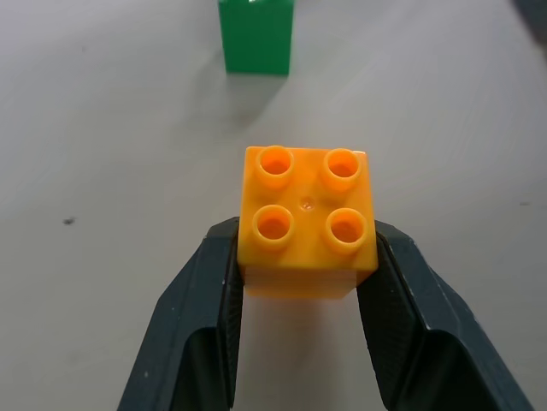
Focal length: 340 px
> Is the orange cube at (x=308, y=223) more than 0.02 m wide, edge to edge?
Yes.
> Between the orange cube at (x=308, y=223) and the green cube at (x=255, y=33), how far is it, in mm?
Approx. 117 mm.
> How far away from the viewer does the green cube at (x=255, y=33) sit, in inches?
Approx. 6.2 in.
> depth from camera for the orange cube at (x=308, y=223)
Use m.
Approx. 0.080 m.
